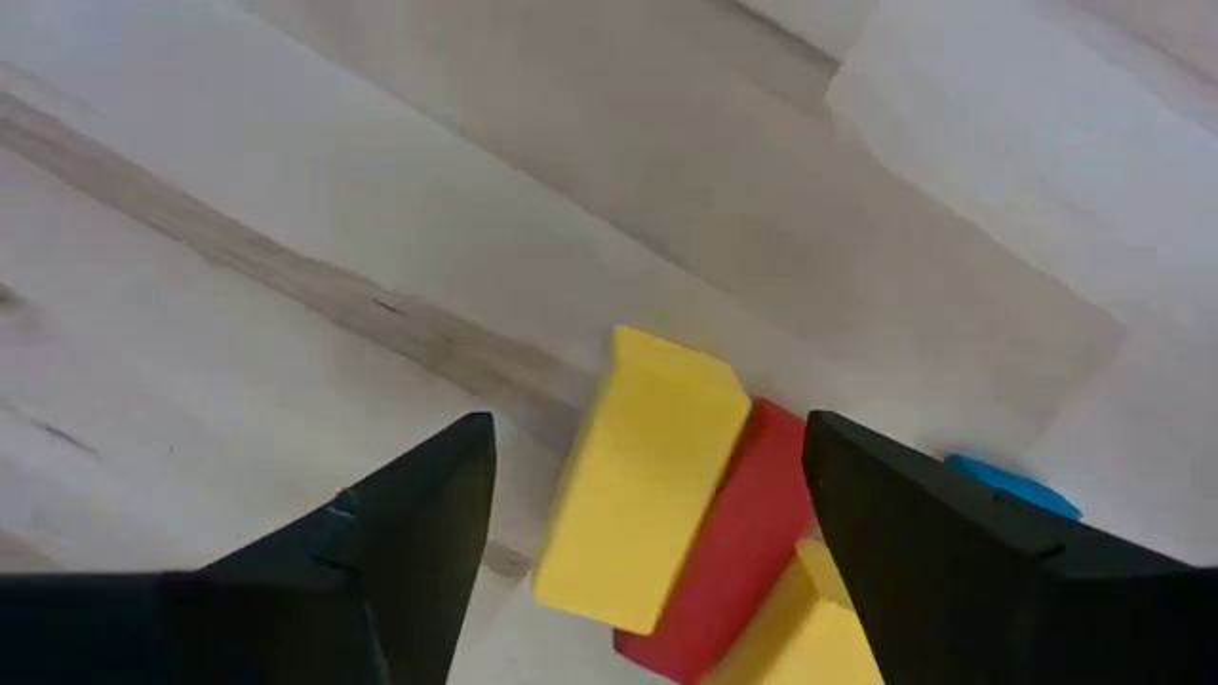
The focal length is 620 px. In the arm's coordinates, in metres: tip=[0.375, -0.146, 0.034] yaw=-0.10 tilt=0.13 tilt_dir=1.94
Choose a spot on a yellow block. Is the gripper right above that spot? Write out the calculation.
Yellow block: pixel (638, 476)
Where the gripper would land: (664, 411)
Error right in the picture ≈ -0.006 m
Error up in the picture ≈ -0.014 m
Picture right, in the arm's axes = (cos(yaw), sin(yaw)) = (cos(-0.10), sin(-0.10)) = (0.995, -0.100)
Picture up, in the arm's axes = (-sin(yaw), cos(yaw)) = (0.100, 0.995)
Move = error right * picture right + error up * picture up = -0.006 * (0.995, -0.100) + (-0.014) * (0.100, 0.995) = (-0.007, -0.013) m
Target = tip + move = (0.375, -0.146) + (-0.007, -0.013) = (0.368, -0.159) m
Distance to move = sqrt((-0.007)^2 + (-0.013)^2) = 0.015 m
Lined up (within 0.02 m)? 0.015 < 0.02, so yes
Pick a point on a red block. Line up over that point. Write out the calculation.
Red block: pixel (733, 543)
Where the gripper would land: (664, 411)
Error right in the picture ≈ 0.018 m
Error up in the picture ≈ -0.040 m
Picture right, in the arm's axes = (cos(yaw), sin(yaw)) = (cos(-0.10), sin(-0.10)) = (0.995, -0.100)
Picture up, in the arm's axes = (-sin(yaw), cos(yaw)) = (0.100, 0.995)
Move = error right * picture right + error up * picture up = 0.018 * (0.995, -0.100) + (-0.040) * (0.100, 0.995) = (0.014, -0.042) m
Target = tip + move = (0.375, -0.146) + (0.014, -0.042) = (0.389, -0.188) m
Distance to move = sqrt(0.014^2 + (-0.042)^2) = 0.044 m
Already lined up (within 0.02 m)? 0.044 >= 0.02, so no
